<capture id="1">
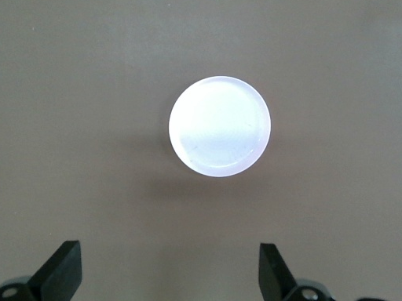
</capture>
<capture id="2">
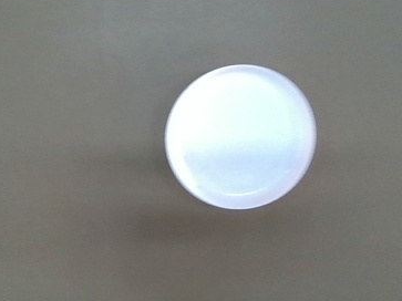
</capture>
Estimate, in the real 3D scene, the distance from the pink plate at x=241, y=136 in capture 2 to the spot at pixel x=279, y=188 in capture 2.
Approx. 8.4 cm
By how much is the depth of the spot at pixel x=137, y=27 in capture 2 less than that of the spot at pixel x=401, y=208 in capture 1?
8.6 cm
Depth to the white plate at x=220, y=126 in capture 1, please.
Approx. 56.6 cm
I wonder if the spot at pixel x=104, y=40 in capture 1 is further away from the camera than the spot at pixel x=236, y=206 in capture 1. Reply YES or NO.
NO
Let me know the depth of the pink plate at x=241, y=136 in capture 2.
Approx. 56.5 cm
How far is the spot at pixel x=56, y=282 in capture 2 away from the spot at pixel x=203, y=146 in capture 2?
Approx. 29.0 cm
